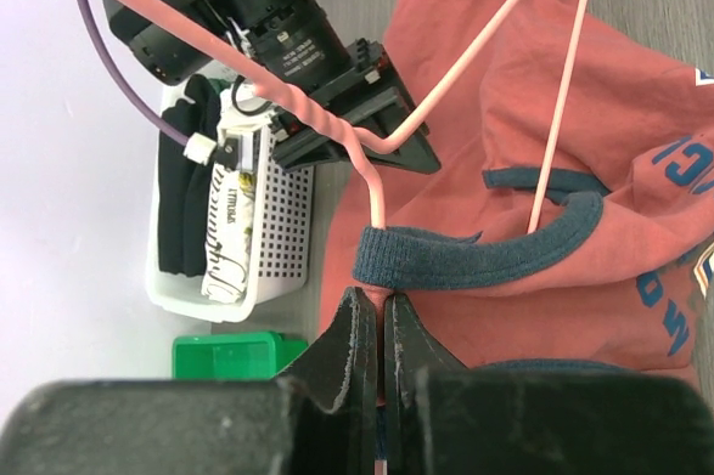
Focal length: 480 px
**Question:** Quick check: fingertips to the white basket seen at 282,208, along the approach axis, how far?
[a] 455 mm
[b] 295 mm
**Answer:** b

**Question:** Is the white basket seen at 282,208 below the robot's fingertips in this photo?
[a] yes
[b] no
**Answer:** b

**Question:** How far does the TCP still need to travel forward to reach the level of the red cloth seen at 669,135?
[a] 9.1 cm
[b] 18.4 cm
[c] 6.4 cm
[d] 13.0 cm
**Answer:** b

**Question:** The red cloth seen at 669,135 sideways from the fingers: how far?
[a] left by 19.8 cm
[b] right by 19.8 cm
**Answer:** b

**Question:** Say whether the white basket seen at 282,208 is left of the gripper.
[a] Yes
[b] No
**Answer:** a

